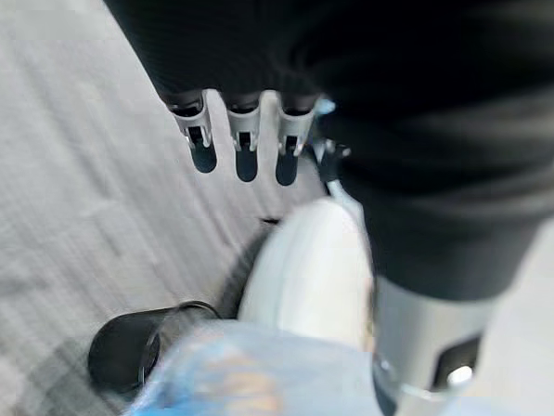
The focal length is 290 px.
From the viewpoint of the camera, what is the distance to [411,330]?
2.88 inches

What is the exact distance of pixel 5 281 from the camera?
1.664 ft

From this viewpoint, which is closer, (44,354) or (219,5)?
(219,5)

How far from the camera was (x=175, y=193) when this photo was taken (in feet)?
2.725

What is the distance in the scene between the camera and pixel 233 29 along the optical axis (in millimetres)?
62

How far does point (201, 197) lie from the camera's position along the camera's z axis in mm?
907

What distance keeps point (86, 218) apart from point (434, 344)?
0.717 meters

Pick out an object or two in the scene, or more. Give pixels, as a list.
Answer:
- small bin [135, 347]

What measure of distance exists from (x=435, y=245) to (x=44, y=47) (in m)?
0.856

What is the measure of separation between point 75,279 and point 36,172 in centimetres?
21.9

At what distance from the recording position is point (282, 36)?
59mm

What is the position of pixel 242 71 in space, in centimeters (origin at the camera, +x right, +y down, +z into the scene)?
(-0.9, -3.6, 7.8)

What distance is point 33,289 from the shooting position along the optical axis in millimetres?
537

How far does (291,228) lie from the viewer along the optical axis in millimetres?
920

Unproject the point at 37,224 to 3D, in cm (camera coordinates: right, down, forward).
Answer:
(-44.9, 3.1, 56.4)

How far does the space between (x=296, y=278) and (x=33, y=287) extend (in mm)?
539

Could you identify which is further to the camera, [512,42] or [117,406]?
[117,406]

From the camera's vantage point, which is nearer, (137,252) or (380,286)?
(380,286)
